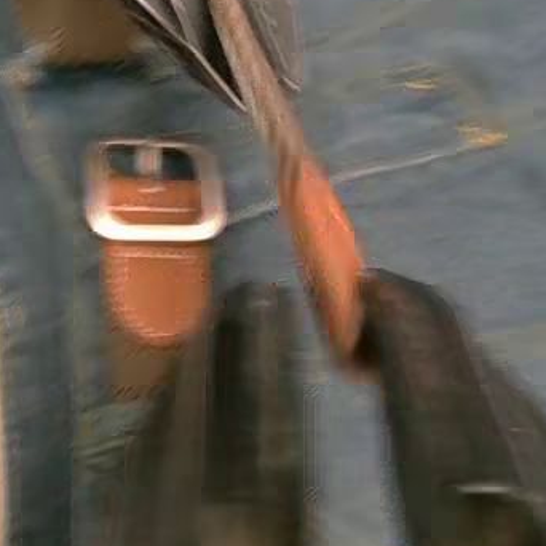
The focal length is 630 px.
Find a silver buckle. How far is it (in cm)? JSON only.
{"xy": [211, 221], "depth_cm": 20.8}
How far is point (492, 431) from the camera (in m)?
0.064
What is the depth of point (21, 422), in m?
0.205
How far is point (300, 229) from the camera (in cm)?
9.6
